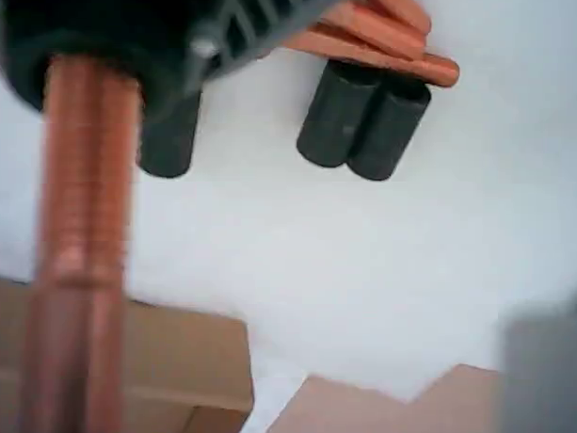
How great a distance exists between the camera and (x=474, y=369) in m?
0.230

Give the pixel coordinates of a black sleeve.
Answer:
[170,138]

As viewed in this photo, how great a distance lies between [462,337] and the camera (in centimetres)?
22.0

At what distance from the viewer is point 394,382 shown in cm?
23.4

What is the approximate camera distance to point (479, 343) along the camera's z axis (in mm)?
223
